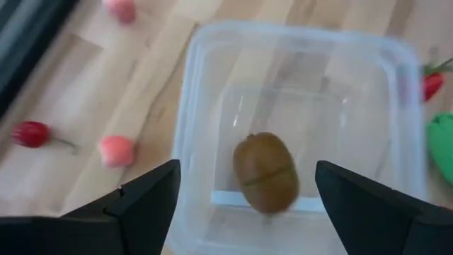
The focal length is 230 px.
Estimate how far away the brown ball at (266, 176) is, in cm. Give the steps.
Physical size ≈ 6.3 cm
Edges: (254, 135), (278, 212)
Size in the image = √((278 - 254)² + (212 - 135)²) = 81 px
Depth = focal length · physical size / size in the image = 230 · 6.3 / 81 = 17.9 cm
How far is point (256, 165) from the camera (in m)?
0.17
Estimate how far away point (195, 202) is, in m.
0.22
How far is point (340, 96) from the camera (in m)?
0.24
